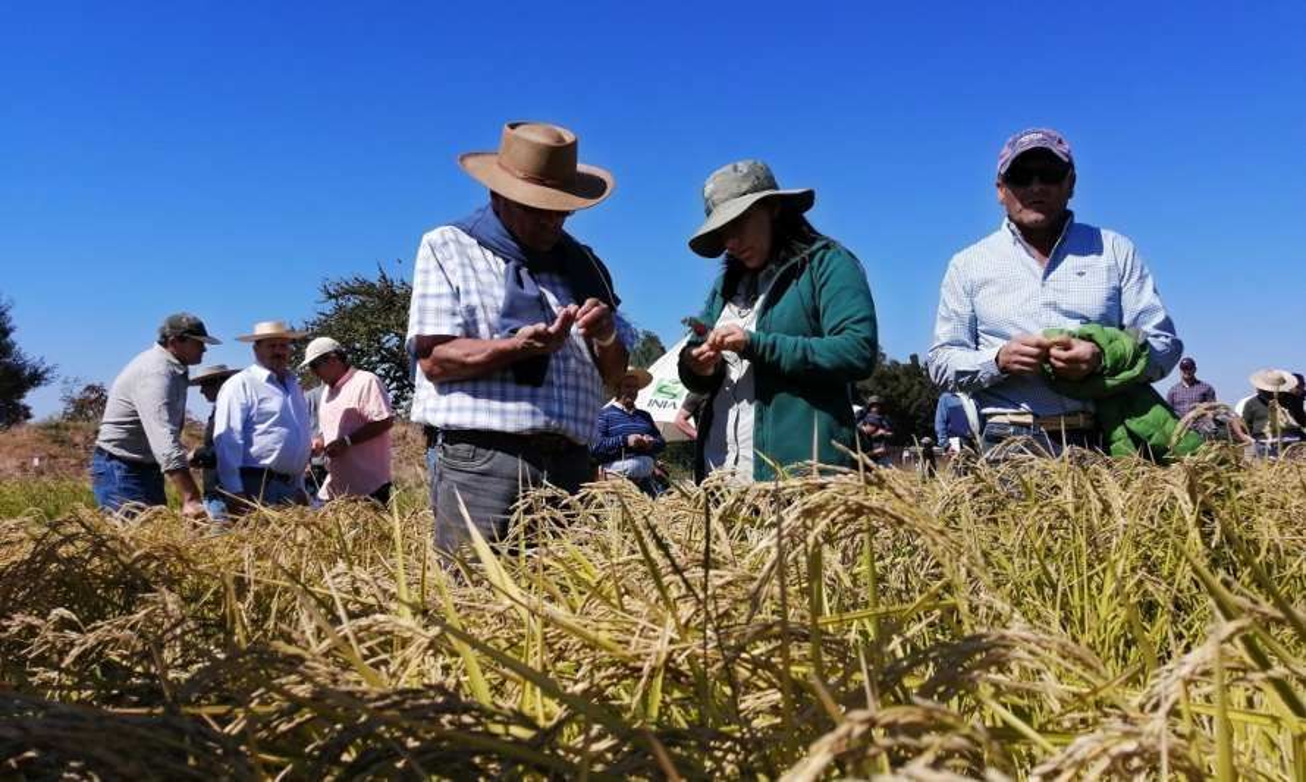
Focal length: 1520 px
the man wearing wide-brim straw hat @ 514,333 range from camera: 3.72 m
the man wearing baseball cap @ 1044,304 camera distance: 3.96 m
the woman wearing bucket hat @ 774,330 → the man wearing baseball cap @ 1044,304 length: 0.72 m
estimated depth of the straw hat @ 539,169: 3.89 m
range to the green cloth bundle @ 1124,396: 3.82 m
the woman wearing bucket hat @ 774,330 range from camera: 3.88 m
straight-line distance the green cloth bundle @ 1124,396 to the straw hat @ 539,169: 1.59 m
